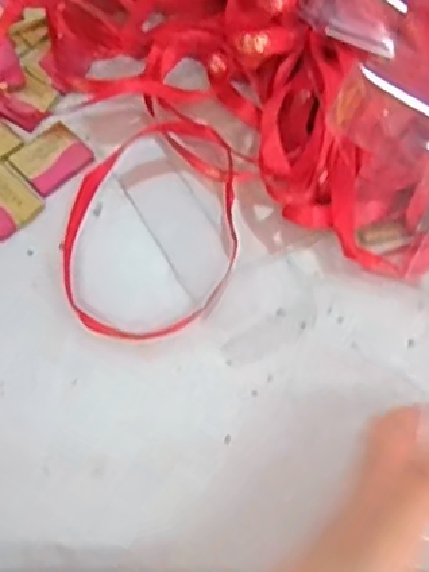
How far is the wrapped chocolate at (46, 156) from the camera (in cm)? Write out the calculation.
Edge pixels: (24, 179), (79, 138)
True span ≈ 3.9 cm
Span in pixels = sqrt((79 - 24)^2 + (179 - 138)^2) = 69 px
Focal length ≈ 750 px
Depth = focal length * true span / span in pixels = 750 * 3.9 / 69 = 42.4 cm
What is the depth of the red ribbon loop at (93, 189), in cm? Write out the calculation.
Edge pixels: (153, 119), (152, 341)
True span ≈ 12.0 cm
Span in pixels = sqrt((153 - 152)^2 + (341 - 119)^2) = 222 px
Depth = focal length * true span / span in pixels = 750 * 12.0 / 222 = 40.5 cm
